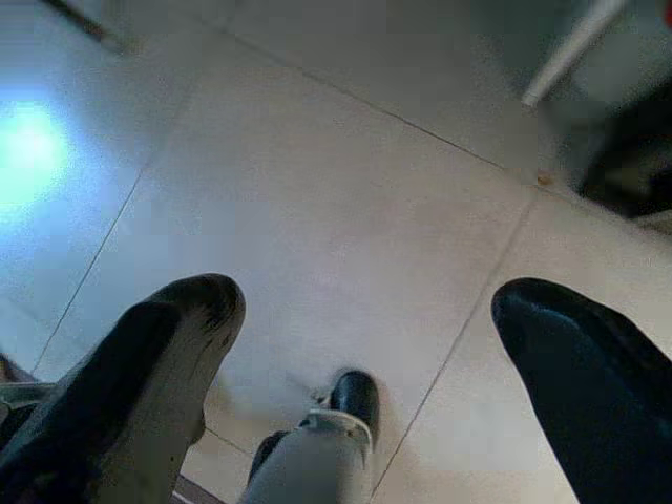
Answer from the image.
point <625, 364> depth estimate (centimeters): 6.5
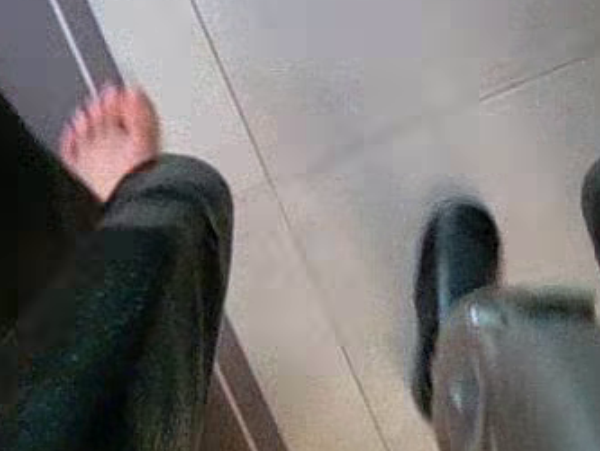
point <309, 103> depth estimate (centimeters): 64.5
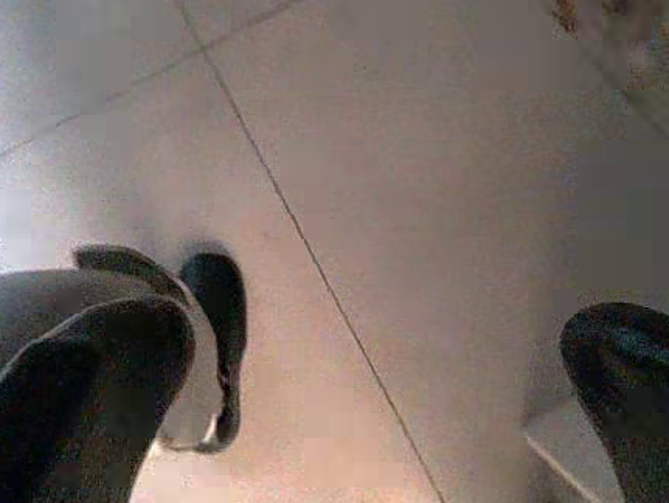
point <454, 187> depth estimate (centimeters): 63.0
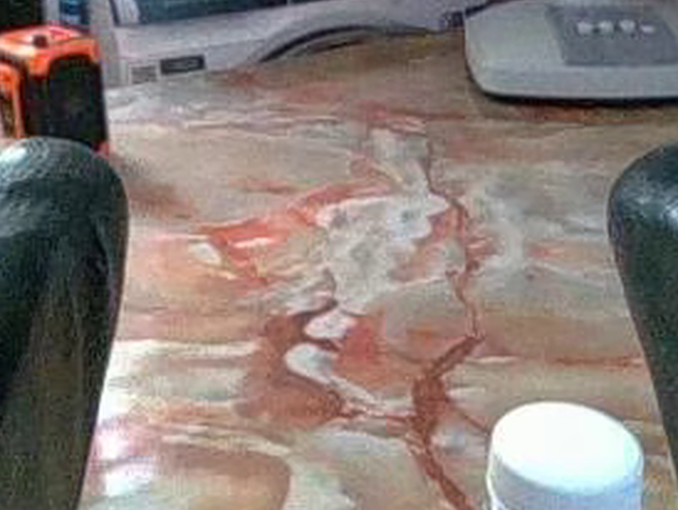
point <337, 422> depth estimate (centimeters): 44.7
